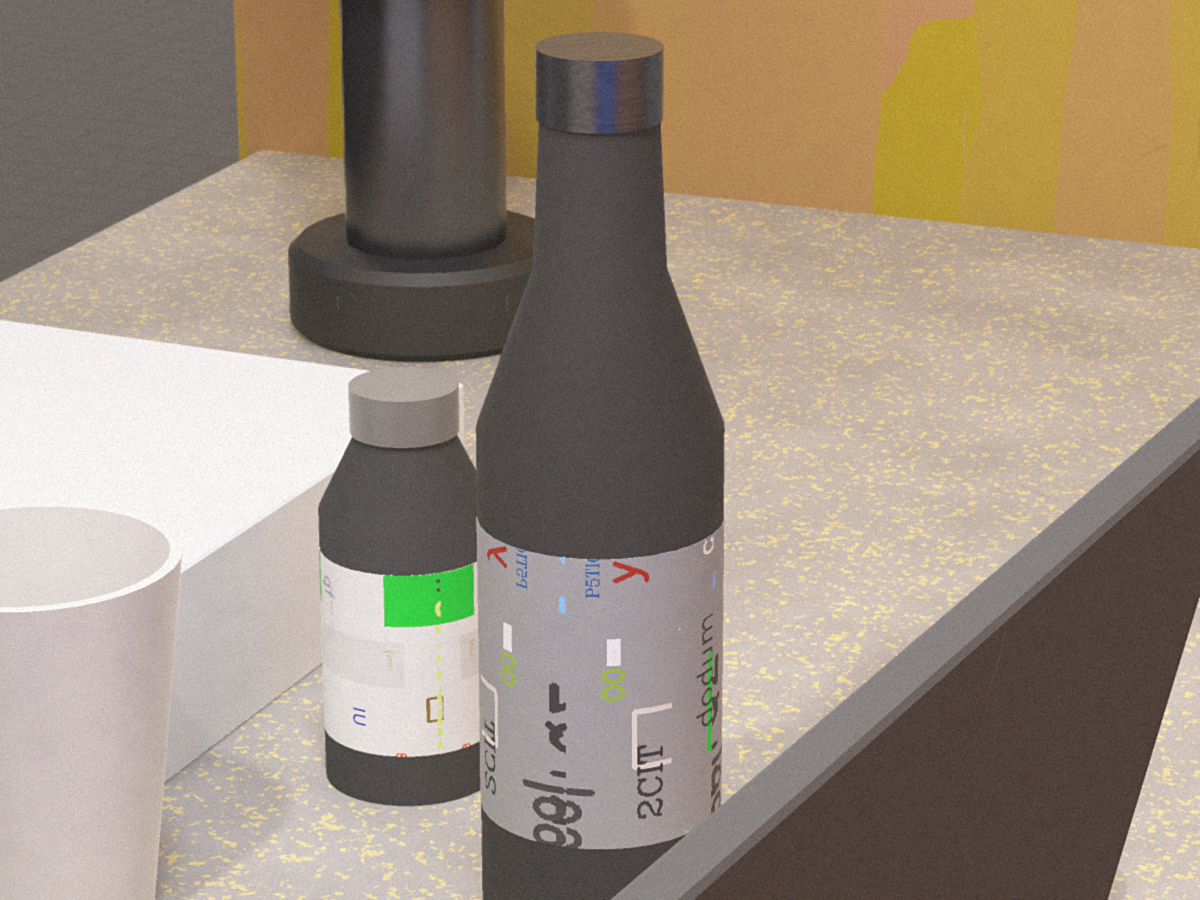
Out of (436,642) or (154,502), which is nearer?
(436,642)

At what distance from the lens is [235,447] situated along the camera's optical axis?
1093 mm

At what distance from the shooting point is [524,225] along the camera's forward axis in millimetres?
1414

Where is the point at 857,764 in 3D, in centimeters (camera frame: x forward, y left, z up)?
(50.9, -3.6, -4.4)

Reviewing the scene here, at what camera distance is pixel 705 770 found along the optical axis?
0.881 metres

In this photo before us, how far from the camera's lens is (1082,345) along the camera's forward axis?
54.38 inches

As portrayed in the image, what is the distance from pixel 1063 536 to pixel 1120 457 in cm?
68.5

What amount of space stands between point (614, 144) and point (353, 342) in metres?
0.542

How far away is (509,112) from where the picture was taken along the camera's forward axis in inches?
63.36

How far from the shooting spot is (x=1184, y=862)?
3.136 ft

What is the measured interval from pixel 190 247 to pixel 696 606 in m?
0.688

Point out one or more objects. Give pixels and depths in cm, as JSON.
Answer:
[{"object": "bottle", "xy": [597, 511], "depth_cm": 84.4}]

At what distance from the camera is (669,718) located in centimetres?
86.6

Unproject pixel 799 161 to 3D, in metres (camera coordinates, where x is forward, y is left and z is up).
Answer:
(1.563, -0.086, 0.125)

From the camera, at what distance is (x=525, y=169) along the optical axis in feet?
5.298

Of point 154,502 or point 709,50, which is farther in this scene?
point 709,50

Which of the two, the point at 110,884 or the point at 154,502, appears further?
the point at 154,502

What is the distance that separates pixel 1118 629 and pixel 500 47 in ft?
2.539
